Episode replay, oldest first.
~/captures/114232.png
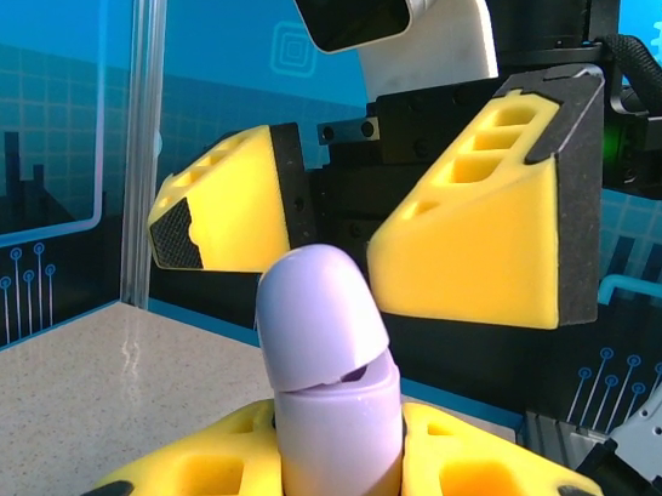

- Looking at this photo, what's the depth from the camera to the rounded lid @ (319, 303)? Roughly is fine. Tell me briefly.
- About 3 inches.
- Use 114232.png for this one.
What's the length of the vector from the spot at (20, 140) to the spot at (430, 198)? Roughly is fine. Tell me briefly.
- 28 inches
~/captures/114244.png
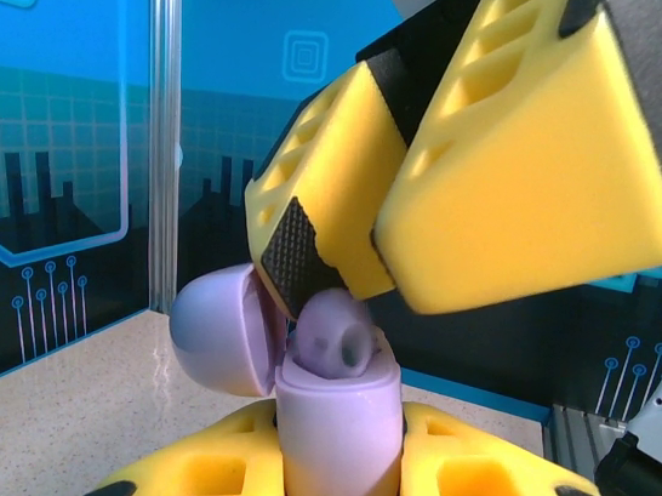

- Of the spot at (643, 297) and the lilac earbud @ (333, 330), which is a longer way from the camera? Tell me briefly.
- Farther: the spot at (643, 297)
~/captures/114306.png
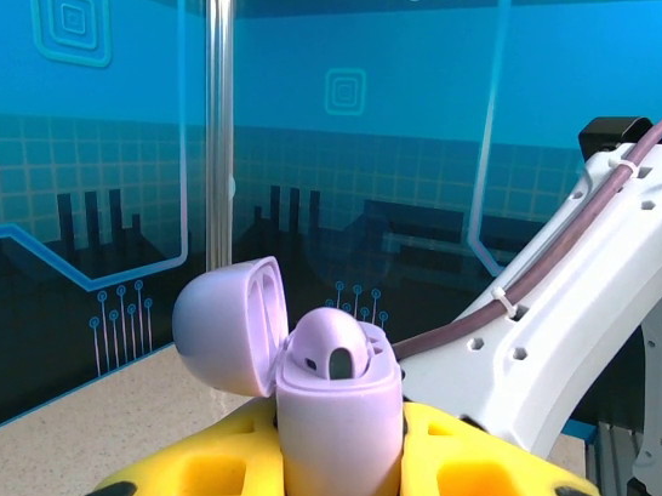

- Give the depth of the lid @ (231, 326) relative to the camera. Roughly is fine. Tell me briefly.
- Maybe 3 inches.
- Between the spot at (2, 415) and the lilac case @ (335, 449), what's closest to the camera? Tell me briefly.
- Should be the lilac case @ (335, 449).
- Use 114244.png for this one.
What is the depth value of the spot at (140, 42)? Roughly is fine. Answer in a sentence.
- I'd say 31 inches.
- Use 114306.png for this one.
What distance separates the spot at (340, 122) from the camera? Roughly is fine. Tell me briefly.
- Looks like 32 inches.
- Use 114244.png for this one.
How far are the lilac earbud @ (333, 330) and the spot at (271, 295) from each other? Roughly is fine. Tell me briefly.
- About 1 inch apart.
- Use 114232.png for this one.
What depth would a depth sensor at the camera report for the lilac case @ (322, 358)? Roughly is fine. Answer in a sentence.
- The lilac case @ (322, 358) sits about 3 inches away.
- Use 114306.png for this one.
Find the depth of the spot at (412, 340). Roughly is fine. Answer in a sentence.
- It's 8 inches away.
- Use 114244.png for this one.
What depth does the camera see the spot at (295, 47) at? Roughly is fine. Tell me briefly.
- 30 inches from the camera.
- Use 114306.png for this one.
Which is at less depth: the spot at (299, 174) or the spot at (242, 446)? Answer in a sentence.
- The spot at (242, 446) is closer.
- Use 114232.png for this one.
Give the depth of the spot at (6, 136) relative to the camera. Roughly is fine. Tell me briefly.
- Maybe 25 inches.
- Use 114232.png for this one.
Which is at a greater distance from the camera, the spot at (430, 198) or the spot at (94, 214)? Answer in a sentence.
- The spot at (94, 214) is more distant.
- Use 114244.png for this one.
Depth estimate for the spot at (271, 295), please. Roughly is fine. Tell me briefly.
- Around 3 inches.
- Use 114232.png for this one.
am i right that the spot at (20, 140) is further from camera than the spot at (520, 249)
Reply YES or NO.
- YES
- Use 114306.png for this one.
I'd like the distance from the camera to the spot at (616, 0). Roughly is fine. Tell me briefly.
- Somewhere near 24 inches.
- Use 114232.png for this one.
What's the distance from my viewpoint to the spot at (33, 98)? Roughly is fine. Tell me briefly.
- Close to 26 inches.
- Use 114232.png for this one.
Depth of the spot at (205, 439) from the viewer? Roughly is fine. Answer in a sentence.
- The depth is 3 inches.
